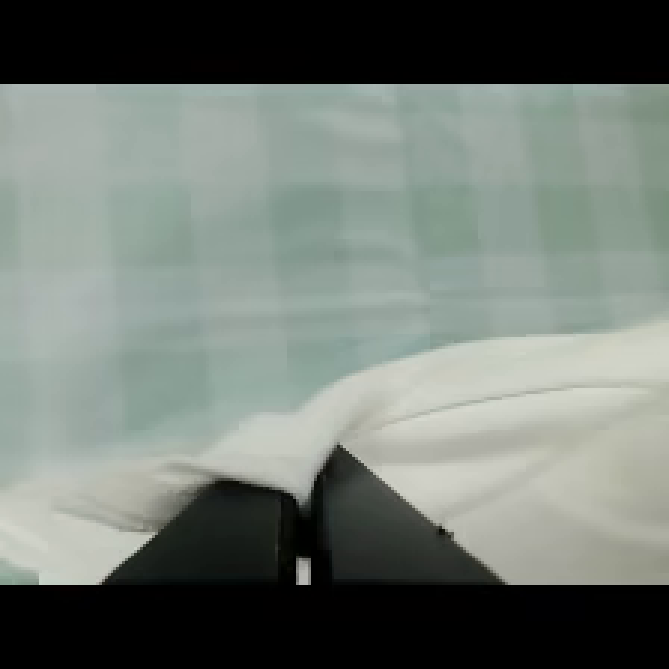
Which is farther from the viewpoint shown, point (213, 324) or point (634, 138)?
point (634, 138)

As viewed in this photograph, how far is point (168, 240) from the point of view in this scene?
33.5 centimetres

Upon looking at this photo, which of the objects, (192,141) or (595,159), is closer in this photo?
(192,141)

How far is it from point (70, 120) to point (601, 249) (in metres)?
0.29

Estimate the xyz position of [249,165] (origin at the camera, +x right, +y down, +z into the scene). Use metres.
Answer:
(-0.031, -0.089, 0.354)

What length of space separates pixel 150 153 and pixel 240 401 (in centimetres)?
12.5

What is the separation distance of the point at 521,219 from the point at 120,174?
0.700 ft

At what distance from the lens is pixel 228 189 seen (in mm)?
348

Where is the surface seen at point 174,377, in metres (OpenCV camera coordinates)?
(-0.062, 0.014, 0.326)

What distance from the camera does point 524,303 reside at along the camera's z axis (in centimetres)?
38.5

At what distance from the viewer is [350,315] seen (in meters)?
0.35

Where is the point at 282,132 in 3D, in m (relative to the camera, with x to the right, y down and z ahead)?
(-0.015, -0.108, 0.362)

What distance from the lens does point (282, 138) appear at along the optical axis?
1.185 feet

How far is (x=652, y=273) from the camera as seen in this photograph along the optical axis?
1.359ft

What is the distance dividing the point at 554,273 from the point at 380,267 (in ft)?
0.34

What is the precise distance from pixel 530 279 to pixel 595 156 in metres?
0.09

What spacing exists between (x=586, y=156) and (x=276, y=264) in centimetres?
20.3

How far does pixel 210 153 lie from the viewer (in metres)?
0.35

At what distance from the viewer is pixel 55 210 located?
1.060ft

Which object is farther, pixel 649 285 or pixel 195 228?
pixel 649 285

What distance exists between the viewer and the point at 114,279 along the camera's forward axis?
325 mm
